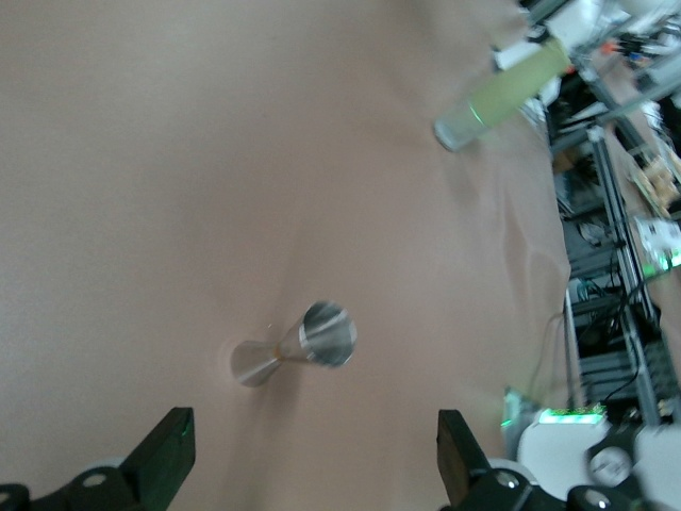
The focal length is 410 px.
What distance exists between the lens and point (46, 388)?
27.2 cm

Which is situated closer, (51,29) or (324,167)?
(51,29)

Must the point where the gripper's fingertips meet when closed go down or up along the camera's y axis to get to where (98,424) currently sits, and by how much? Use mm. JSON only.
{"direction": "down", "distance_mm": 52}

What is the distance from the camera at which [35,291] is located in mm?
287

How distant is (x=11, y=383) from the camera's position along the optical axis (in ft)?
0.859

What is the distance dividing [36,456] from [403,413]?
1.119 ft

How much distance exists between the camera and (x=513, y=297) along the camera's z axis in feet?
2.402

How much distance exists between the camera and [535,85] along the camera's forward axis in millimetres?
650

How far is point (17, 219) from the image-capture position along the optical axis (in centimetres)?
29.5

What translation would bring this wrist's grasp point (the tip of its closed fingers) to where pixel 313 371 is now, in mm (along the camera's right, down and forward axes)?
(-20, 49, 249)

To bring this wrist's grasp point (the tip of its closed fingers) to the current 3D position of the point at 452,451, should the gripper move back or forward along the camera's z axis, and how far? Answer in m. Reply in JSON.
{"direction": "back", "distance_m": 0.038}

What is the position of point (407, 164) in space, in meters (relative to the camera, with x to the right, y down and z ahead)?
(0.101, -0.153, 0.659)

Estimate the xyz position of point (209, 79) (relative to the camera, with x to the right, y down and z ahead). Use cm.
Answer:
(-15.1, -20.2, 45.8)

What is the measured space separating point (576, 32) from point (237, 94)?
94.3 centimetres

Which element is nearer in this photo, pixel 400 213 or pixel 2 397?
pixel 2 397

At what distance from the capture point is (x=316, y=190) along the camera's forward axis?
50.6cm

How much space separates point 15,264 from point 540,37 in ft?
3.997

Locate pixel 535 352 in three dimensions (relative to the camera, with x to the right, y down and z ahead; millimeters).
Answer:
(333, 162, 713)

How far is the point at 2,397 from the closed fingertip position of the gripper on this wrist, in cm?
22.5

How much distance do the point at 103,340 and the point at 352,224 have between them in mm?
310

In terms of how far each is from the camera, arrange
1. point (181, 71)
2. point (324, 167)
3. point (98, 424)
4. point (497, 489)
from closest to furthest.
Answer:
point (497, 489), point (98, 424), point (181, 71), point (324, 167)

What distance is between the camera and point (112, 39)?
0.396 metres

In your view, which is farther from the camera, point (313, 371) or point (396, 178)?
point (396, 178)

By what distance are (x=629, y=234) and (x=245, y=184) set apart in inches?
61.10

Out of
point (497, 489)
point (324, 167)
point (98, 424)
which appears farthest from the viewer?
point (324, 167)

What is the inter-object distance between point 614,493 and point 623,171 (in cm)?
205.9

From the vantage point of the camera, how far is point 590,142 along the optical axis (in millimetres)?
1854
